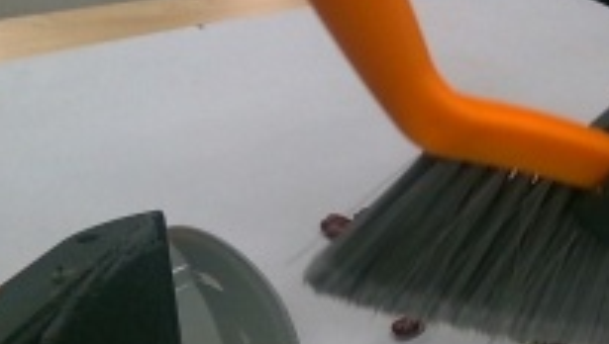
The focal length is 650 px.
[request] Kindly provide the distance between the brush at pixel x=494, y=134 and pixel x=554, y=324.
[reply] Roughly 69 mm.
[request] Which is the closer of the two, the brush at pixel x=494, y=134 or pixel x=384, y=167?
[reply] The brush at pixel x=494, y=134 is the nearer one.
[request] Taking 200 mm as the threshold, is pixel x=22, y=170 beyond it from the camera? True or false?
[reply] true
